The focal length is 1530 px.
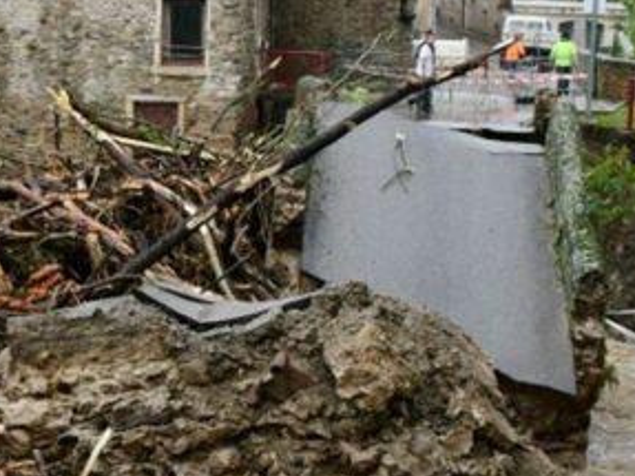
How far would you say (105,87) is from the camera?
3607 cm

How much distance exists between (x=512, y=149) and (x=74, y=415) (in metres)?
7.24

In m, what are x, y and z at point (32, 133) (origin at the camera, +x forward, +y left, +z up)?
(35.79, 6.74, 2.46)

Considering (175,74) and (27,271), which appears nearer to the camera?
(27,271)

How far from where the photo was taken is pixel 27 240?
871cm

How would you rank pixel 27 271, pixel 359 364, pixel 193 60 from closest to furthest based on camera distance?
1. pixel 359 364
2. pixel 27 271
3. pixel 193 60

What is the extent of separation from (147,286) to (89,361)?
782mm

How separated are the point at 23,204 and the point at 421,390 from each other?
4019mm

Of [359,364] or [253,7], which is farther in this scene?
[253,7]

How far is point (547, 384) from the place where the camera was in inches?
384

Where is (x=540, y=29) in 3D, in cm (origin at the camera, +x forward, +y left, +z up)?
(6604, -936, 877)

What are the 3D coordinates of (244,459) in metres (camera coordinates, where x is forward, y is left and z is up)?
(5.87, 0.28, -0.85)

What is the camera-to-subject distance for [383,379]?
5.92 meters

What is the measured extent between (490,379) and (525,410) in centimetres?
346

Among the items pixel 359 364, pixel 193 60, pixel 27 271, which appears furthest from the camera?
pixel 193 60

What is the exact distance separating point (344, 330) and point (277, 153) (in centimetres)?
531

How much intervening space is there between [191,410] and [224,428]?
15 cm

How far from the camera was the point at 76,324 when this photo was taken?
21.0 feet

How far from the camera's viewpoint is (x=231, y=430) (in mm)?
5928

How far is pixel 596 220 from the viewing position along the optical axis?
24370 mm

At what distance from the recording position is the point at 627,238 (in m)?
25.7

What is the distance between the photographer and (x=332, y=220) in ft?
35.3
